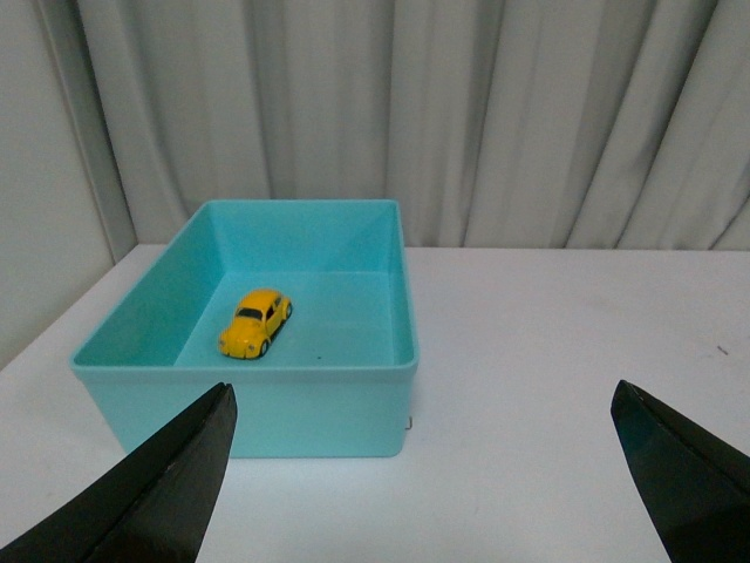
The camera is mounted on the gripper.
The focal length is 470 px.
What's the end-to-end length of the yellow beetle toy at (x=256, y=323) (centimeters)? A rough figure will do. 8cm
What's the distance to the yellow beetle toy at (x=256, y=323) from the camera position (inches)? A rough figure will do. 18in
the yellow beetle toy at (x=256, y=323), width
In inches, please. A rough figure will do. 2in
